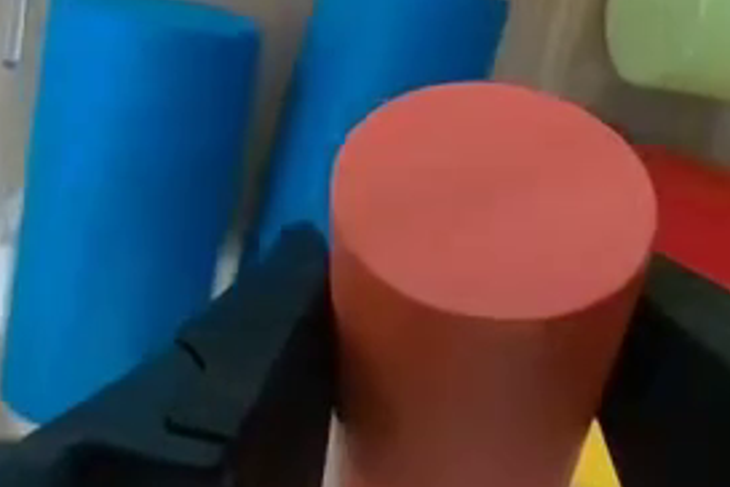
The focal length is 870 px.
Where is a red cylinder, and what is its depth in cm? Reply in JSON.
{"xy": [493, 207], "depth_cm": 7.9}
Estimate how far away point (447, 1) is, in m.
0.127
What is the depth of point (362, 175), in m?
0.081
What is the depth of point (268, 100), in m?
0.146
